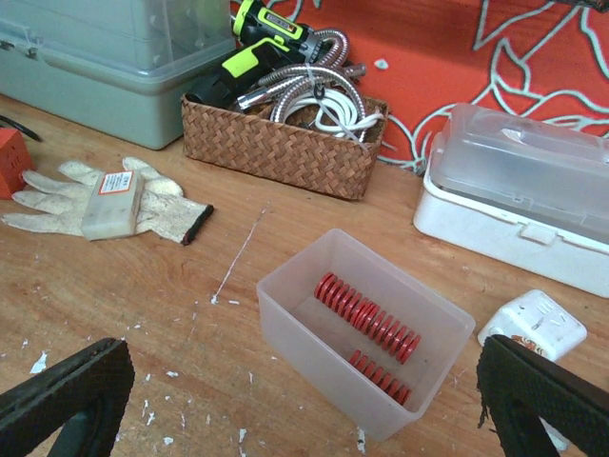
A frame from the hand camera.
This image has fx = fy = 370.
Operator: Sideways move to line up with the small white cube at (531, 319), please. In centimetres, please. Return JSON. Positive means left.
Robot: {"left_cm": -19.6}
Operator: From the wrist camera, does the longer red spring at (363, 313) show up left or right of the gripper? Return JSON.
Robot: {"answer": "right"}
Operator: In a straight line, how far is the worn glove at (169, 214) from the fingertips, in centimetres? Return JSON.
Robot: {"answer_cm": 35.9}
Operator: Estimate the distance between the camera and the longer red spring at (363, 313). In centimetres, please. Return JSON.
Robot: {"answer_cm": 33.0}
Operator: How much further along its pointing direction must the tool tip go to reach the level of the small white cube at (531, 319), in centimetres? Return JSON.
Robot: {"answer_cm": 18.1}
